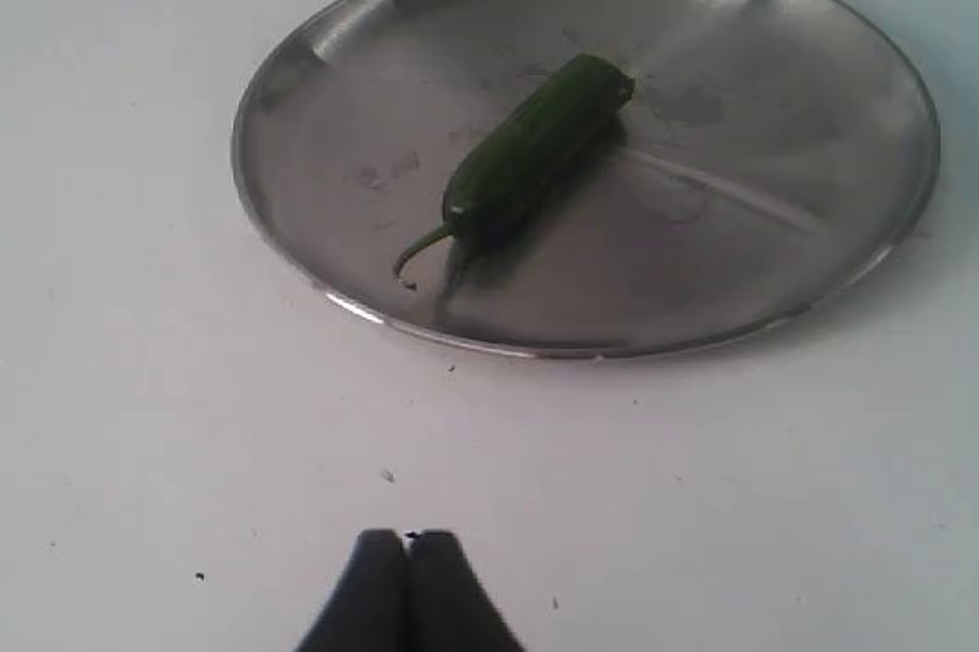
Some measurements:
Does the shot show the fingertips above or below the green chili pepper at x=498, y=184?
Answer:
below
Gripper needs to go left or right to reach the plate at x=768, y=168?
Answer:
right
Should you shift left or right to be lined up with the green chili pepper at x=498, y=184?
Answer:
right
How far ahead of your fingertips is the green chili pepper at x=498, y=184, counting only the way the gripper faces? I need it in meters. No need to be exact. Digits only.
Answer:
0.22
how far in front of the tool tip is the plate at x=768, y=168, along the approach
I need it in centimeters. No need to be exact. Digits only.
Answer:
24
